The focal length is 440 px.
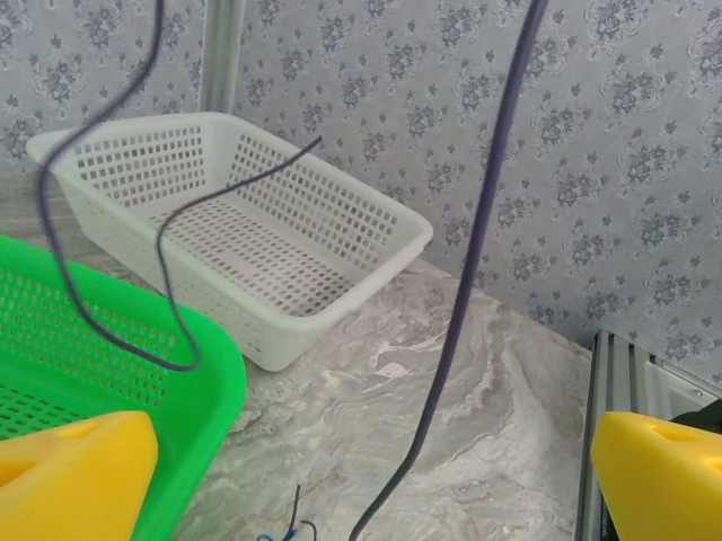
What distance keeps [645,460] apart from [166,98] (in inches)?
30.93

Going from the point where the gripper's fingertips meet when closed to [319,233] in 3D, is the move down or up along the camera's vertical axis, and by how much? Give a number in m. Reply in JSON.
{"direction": "up", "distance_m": 0.083}

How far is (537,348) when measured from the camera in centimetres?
55.6

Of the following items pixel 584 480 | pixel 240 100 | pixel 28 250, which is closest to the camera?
pixel 28 250

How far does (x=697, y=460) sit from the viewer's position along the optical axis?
0.224ft

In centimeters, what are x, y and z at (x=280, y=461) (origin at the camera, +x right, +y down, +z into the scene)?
(-6.7, 14.8, 34.2)

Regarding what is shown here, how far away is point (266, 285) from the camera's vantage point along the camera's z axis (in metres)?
0.492

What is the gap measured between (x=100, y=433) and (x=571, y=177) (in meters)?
0.614

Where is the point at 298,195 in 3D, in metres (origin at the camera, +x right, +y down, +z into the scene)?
(-0.088, -0.098, 0.573)

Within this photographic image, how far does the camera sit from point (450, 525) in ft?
1.114

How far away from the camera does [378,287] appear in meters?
0.389

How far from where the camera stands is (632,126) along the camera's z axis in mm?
529

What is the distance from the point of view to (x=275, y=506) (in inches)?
12.36

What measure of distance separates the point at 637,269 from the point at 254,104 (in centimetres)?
64.8

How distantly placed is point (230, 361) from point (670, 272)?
565 millimetres

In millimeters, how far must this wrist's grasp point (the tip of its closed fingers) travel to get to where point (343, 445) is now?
298

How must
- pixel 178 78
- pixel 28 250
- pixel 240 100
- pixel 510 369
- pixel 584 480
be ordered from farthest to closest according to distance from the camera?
1. pixel 240 100
2. pixel 178 78
3. pixel 510 369
4. pixel 584 480
5. pixel 28 250

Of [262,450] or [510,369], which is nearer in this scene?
[262,450]

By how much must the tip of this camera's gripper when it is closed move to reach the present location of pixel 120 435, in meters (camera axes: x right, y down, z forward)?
(-0.047, -0.004, -0.011)

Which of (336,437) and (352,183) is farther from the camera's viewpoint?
(352,183)

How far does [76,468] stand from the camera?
0.070 metres

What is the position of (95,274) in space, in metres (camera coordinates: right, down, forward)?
(-0.187, 0.002, 0.303)

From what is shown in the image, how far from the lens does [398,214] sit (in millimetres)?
516

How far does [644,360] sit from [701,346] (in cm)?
7.2

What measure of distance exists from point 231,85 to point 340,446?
642mm

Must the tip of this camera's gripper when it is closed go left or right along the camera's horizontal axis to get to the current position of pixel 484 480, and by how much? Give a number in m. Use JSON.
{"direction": "right", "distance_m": 0.101}

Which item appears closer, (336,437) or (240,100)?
(336,437)
